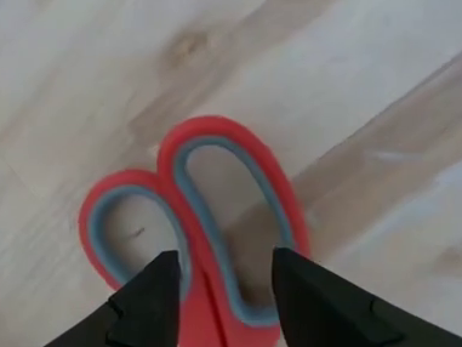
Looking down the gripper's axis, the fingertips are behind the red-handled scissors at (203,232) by 2.2 cm.
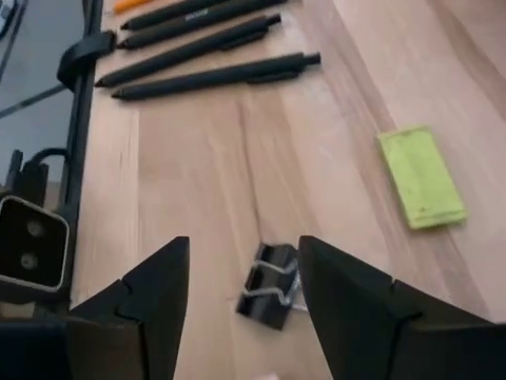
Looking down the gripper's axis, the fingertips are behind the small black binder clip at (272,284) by 1.9 cm.
